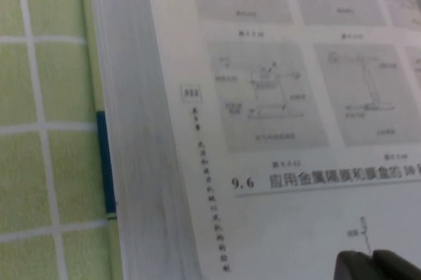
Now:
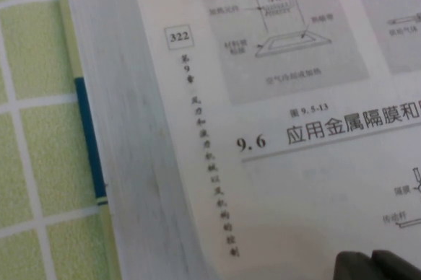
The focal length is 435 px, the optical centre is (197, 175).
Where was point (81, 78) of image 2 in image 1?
[103, 111]
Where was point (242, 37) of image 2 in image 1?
[239, 102]
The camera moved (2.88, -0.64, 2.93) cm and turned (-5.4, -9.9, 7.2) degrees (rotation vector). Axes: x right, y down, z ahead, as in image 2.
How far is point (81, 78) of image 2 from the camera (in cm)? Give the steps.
Same point in image 1: (103, 111)
Lens distortion: small
Without the rotation = (103, 111) rotated by (5.4, 9.9, -7.2) degrees = (169, 78)
Shift in x = 169 − 81 = 88 px
Pixels from centre = 169 − 197 = -28 px
Depth = (focal length × move right − pixels from centre × move ahead) ÷ shift = (435 × 2.88 − (-28) × 2.93) ÷ 88 = (1252.8 − (-82.04)) ÷ 88 = 1334.84 ÷ 88 = 15.2 cm
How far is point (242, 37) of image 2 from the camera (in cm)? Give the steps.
Same point in image 1: (239, 102)
Lens distortion: small
Without the rotation = (239, 102) rotated by (5.4, 9.9, -7.2) degrees = (306, 46)
Shift in x = 306 − 242 = 64 px
Pixels from centre = 306 − 197 = 109 px
Depth = (focal length × move right − pixels from centre × move ahead) ÷ shift = (435 × 2.88 − 109 × 2.93) ÷ 64 = (1252.8 − 319.37) ÷ 64 = 933.43 ÷ 64 = 14.6 cm
